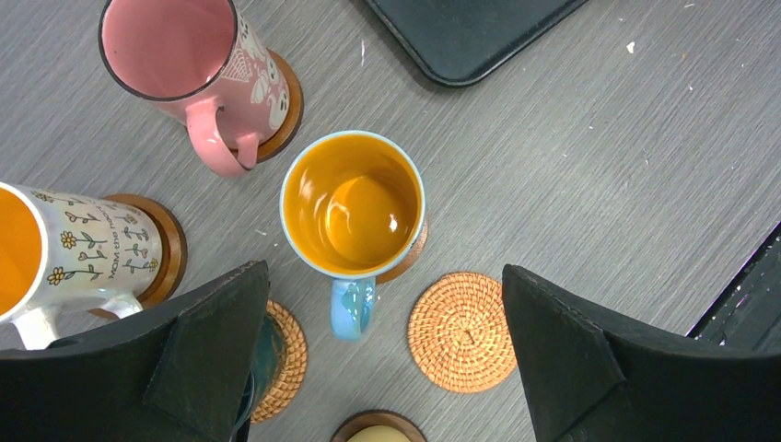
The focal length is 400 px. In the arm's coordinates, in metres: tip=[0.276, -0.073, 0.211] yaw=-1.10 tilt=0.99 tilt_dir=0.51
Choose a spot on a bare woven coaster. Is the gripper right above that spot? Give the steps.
Bare woven coaster: at (457, 331)
Going straight down, the gripper lands at: (393, 271)
Error right in the picture ≈ 0.047 m
Error up in the picture ≈ -0.050 m
Picture right, in the arm's axes = (cos(yaw), sin(yaw)) = (cos(-1.10), sin(-1.10)) = (0.454, -0.891)
Picture up, in the arm's axes = (-sin(yaw), cos(yaw)) = (0.891, 0.454)
Move = error right · picture right + error up · picture up = 0.047 · (0.454, -0.891) + (-0.050) · (0.891, 0.454) = (-0.023, -0.065) m
Target = tip + move = (0.276, -0.073) + (-0.023, -0.065) = (0.253, -0.138) m
Length of the move = √((-0.023)² + (-0.065)²) = 0.069 m
Lined up (within 0.02 m)? 0.069 ≥ 0.02, so no
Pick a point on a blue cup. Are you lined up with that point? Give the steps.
Blue cup: at (351, 197)
Going straight down, the gripper lands at: (393, 271)
Error right in the picture ≈ -0.042 m
Error up in the picture ≈ 0.063 m
Picture right, in the arm's axes = (cos(yaw), sin(yaw)) = (cos(-1.10), sin(-1.10)) = (0.454, -0.891)
Picture up, in the arm's axes = (-sin(yaw), cos(yaw)) = (0.891, 0.454)
Move = error right · picture right + error up · picture up = -0.042 · (0.454, -0.891) + 0.063 · (0.891, 0.454) = (0.037, 0.066) m
Target = tip + move = (0.276, -0.073) + (0.037, 0.066) = (0.313, -0.007) m
Length of the move = √(0.037² + 0.066²) = 0.076 m
Lined up (within 0.02 m)? 0.076 ≥ 0.02, so no
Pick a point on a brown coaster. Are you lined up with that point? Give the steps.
Brown coaster: at (285, 386)
Going straight down, the gripper lands at: (393, 271)
Error right in the picture ≈ -0.098 m
Error up in the picture ≈ -0.097 m
Picture right, in the arm's axes = (cos(yaw), sin(yaw)) = (cos(-1.10), sin(-1.10)) = (0.454, -0.891)
Picture up, in the arm's axes = (-sin(yaw), cos(yaw)) = (0.891, 0.454)
Move = error right · picture right + error up · picture up = -0.098 · (0.454, -0.891) + (-0.097) · (0.891, 0.454) = (-0.131, 0.043) m
Target = tip + move = (0.276, -0.073) + (-0.131, 0.043) = (0.145, -0.030) m
Length of the move = √((-0.131)² + 0.043²) = 0.138 m
Lined up (within 0.02 m)? 0.138 ≥ 0.02, so no
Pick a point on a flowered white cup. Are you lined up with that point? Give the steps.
Flowered white cup: at (79, 241)
Going straight down, the gripper lands at: (393, 271)
Error right in the picture ≈ -0.203 m
Error up in the picture ≈ 0.018 m
Picture right, in the arm's axes = (cos(yaw), sin(yaw)) = (cos(-1.10), sin(-1.10)) = (0.454, -0.891)
Picture up, in the arm's axes = (-sin(yaw), cos(yaw)) = (0.891, 0.454)
Move = error right · picture right + error up · picture up = -0.203 · (0.454, -0.891) + 0.018 · (0.891, 0.454) = (-0.076, 0.189) m
Target = tip + move = (0.276, -0.073) + (-0.076, 0.189) = (0.200, 0.116) m
Length of the move = √((-0.076)² + 0.189²) = 0.204 m
Lined up (within 0.02 m)? 0.204 ≥ 0.02, so no
